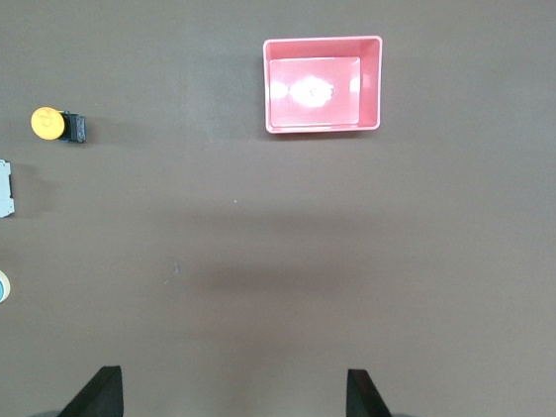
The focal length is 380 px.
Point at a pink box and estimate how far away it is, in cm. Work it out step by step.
Position in the image: (322, 79)
Opposite edges: (265, 86), (380, 82)
Apparent size = sqrt((380 - 265)^2 + (86 - 82)^2) = 115 px
Real size: about 15.2 cm
Depth = focal length * real size / apparent size = 380 * 15.2 / 115 = 50.2 cm
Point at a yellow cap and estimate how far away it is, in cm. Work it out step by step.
Position in the image: (46, 121)
Opposite edges: (31, 123), (64, 123)
Apparent size = 64 - 31 = 33 px
Real size: about 4.0 cm
Depth = focal length * real size / apparent size = 380 * 4.0 / 33 = 46.1 cm
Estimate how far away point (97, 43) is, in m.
0.516
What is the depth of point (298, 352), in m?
0.638
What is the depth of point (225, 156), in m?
0.557
